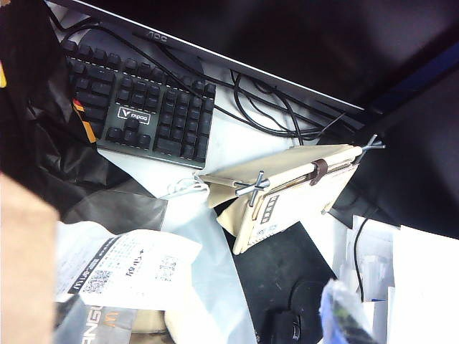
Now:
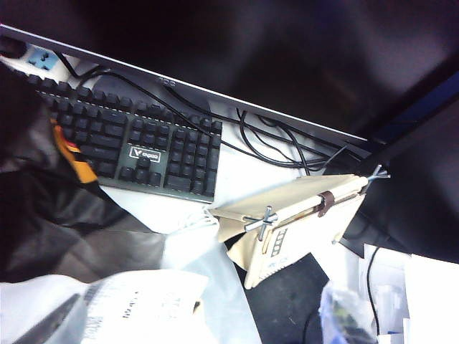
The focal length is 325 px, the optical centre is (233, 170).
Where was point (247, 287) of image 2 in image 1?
[235, 253]
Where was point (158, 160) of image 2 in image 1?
[147, 122]
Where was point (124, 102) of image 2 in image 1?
[112, 58]
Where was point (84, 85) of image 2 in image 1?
[70, 39]
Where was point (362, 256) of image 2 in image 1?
[350, 227]
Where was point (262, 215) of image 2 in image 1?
[254, 180]
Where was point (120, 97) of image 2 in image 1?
[108, 54]
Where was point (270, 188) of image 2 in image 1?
[262, 157]
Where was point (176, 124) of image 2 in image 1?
[167, 85]
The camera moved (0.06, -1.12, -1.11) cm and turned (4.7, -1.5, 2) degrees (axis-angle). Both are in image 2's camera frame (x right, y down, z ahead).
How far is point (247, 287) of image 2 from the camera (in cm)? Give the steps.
In image 1: (235, 253)
Lens distortion: small
Corrected for the turn = (235, 253) rotated by (-4.7, 1.5, -2) degrees = (247, 282)
Parallax in y = 282 - 287 = -5 px, too small to triangulate
Depth by eye: about 47.1 cm
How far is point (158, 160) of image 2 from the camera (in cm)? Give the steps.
In image 1: (147, 122)
Lens distortion: small
Corrected for the turn = (147, 122) rotated by (-4.7, 1.5, -2) degrees = (156, 152)
Parallax in y = 152 - 160 = -8 px, too small to triangulate
Depth by eye: about 48.5 cm
